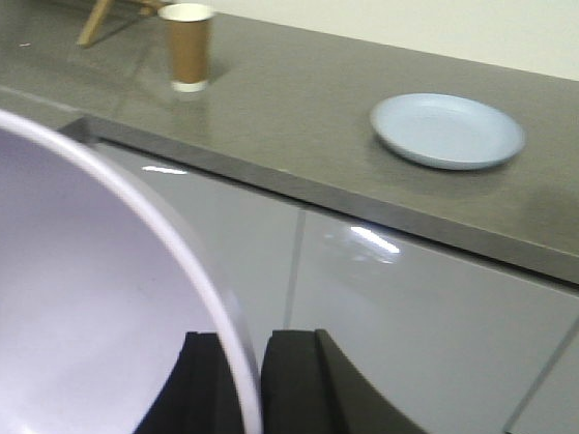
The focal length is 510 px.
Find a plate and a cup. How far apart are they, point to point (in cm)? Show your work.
Plate: at (445, 132), depth ≈ 84.6 cm
Cup: at (187, 20), depth ≈ 86.3 cm
Offset across the image ≈ 46.6 cm
Depth offset = 86.3 - 84.6 = 1.7 cm
Straight-line distance = √(offset across the image² + depth offset²) = √(46.6² + 1.7²) = 46.6 cm
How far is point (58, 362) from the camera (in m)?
0.17
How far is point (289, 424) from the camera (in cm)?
8.3
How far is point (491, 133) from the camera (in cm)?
84.6
